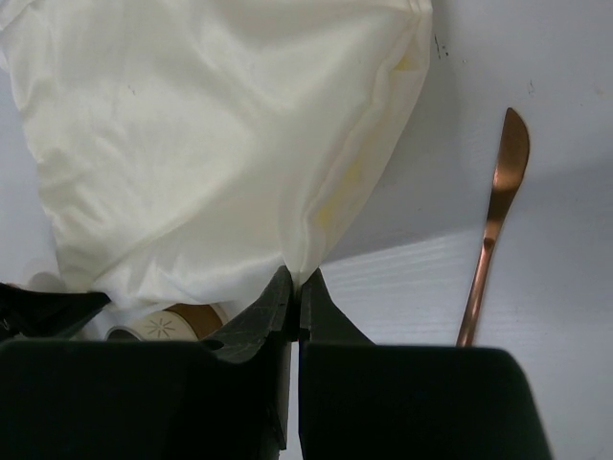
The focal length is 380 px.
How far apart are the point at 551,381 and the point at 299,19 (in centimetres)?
27.5

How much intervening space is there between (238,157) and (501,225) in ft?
0.650

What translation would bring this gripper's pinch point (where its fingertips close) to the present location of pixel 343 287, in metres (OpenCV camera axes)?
(0.027, 0.026, 0.128)

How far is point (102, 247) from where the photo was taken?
0.427 m

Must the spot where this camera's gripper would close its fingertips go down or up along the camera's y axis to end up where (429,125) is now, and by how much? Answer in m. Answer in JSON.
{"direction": "up", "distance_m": 0.080}

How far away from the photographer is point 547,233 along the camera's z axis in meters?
0.205

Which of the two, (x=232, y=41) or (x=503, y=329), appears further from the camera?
(x=232, y=41)

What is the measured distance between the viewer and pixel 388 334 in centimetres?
26.8

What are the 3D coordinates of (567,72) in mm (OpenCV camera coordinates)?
(126, -77, 186)

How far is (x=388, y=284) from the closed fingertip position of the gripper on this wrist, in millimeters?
125

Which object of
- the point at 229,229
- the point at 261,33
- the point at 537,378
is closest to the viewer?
the point at 537,378

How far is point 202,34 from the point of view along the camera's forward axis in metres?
0.290

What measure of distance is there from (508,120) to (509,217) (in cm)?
5.4

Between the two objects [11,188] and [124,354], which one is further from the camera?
[11,188]

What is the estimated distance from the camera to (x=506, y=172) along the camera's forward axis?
0.209m

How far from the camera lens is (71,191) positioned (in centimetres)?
44.0

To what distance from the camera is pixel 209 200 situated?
13.01 inches

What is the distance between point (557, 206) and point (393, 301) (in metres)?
0.116

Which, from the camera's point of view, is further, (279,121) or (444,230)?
(279,121)

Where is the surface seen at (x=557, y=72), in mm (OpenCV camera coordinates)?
(123, -78, 188)

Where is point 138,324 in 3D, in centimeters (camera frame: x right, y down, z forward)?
(-14.8, 8.2, 31.4)

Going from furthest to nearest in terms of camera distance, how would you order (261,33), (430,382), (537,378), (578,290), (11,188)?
(11,188) > (261,33) > (537,378) > (578,290) > (430,382)

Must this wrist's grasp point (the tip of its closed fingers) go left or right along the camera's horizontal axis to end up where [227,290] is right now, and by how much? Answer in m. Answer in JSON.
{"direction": "left", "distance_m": 0.070}

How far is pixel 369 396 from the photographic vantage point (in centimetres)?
3.0

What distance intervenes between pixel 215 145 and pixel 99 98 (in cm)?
16.4

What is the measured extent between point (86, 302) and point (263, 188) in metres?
0.292

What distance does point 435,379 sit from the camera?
0.031m
